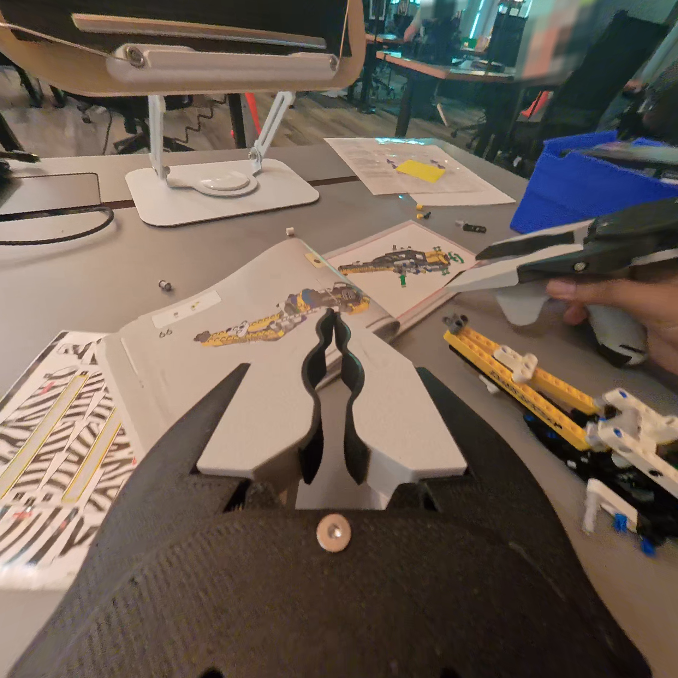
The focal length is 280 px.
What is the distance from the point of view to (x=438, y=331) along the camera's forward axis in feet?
0.838

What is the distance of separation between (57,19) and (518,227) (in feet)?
1.577

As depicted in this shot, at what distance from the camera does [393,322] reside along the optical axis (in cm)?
21.8

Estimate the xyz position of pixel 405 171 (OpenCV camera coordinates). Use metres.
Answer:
(0.119, -0.300, 0.511)

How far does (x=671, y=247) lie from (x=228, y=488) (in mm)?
272

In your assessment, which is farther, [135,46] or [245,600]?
[135,46]

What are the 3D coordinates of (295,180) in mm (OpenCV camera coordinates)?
(-66, -238, 427)

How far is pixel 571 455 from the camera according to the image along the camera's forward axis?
0.574ft

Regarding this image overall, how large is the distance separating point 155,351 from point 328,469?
0.491 ft

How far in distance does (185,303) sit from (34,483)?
0.141 m

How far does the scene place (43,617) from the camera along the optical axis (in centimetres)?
11.9

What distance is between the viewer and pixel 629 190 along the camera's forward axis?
289 mm

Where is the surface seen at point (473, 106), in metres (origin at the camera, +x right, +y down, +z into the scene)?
(2.001, -3.468, 4.236)

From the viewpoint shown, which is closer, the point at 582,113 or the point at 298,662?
the point at 298,662

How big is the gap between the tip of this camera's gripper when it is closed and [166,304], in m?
0.173

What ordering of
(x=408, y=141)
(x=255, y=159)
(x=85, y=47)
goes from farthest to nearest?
(x=408, y=141), (x=255, y=159), (x=85, y=47)

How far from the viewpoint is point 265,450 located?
68 millimetres

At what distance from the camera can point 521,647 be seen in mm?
39

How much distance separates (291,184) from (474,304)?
0.312m

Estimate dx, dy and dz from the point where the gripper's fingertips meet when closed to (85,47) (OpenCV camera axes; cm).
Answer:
(-16.7, -17.8, 3.5)

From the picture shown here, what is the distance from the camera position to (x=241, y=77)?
0.254 meters

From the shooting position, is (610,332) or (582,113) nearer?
(610,332)

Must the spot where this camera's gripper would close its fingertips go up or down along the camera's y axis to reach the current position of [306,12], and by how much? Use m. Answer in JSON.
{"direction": "up", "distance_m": 0.298}

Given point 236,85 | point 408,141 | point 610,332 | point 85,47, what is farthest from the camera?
point 408,141

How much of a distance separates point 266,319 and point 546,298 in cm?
22.7

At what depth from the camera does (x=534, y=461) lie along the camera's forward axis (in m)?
0.186

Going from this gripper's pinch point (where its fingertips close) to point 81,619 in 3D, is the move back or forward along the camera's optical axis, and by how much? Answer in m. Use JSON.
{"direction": "back", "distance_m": 0.109}
